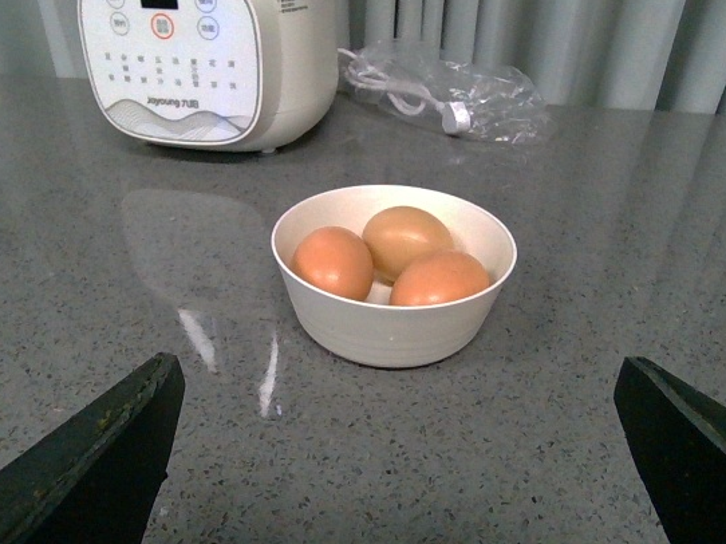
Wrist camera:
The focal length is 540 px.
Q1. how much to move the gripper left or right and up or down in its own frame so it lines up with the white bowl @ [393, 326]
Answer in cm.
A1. The gripper should go 1.1 cm to the right and 6.8 cm down.

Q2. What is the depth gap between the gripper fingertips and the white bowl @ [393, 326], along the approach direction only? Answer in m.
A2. About 0.101 m, forward only.

